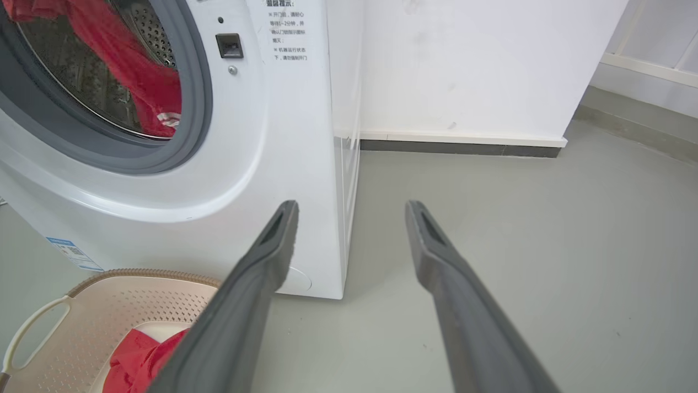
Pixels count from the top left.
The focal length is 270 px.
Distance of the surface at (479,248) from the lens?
Its depth is about 0.656 meters.
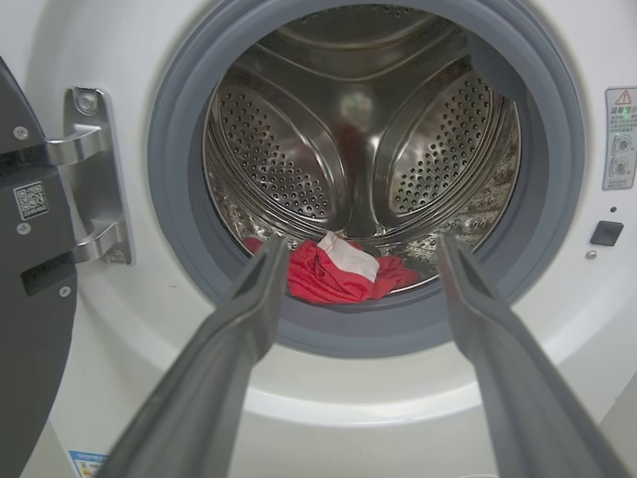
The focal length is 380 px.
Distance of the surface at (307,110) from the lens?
Its depth is about 0.632 meters.
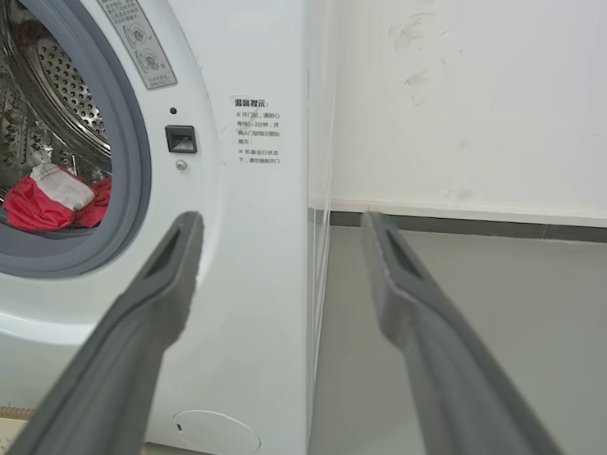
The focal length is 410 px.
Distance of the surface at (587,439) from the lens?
Its depth is about 0.600 meters.
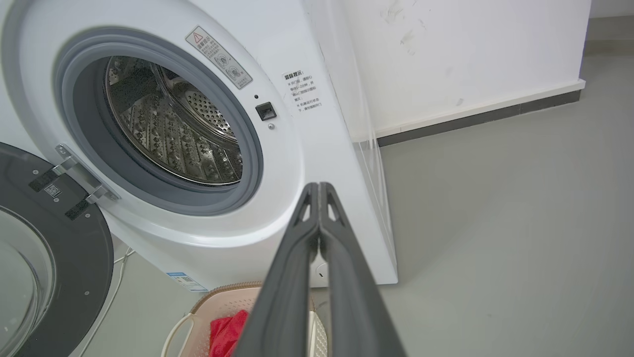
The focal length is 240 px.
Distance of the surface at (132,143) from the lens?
Its depth is about 0.517 meters.
